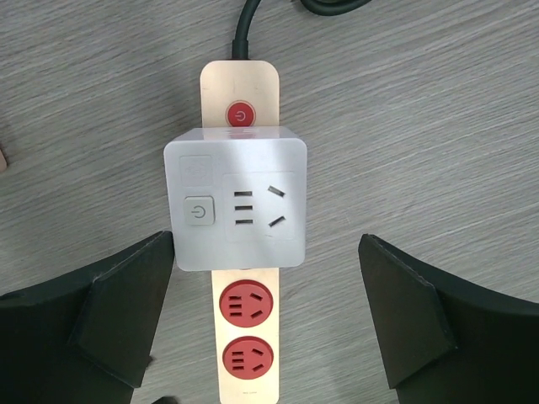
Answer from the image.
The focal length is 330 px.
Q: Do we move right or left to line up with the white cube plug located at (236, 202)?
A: left
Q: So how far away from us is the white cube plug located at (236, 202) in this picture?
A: 0.141 meters
